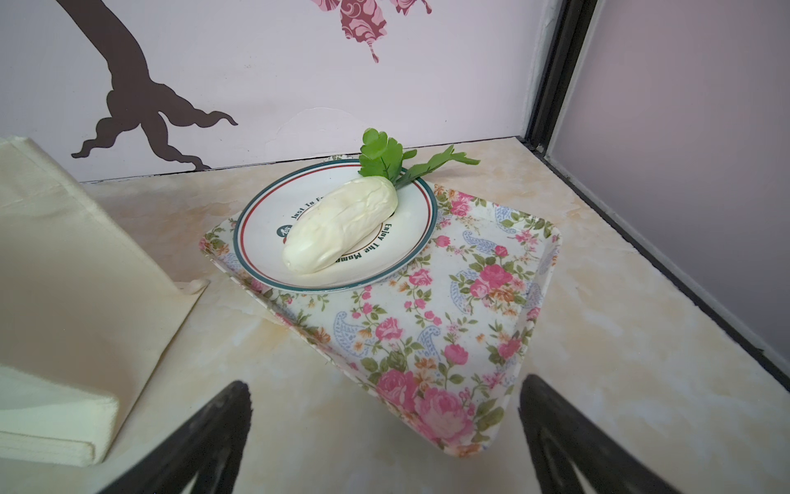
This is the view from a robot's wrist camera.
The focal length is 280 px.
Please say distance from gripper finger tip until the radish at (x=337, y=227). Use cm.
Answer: 15.7 cm
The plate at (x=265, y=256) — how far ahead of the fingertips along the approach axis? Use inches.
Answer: 6.5 in
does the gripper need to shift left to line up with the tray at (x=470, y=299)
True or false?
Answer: false
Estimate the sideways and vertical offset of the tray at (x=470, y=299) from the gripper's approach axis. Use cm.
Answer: 6.9 cm right, 5.7 cm down
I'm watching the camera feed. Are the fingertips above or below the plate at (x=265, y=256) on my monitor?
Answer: below
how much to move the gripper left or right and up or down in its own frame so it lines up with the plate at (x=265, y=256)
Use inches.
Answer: 4.6 in left, 1.7 in down
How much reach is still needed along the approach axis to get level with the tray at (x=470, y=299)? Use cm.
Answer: 12.1 cm
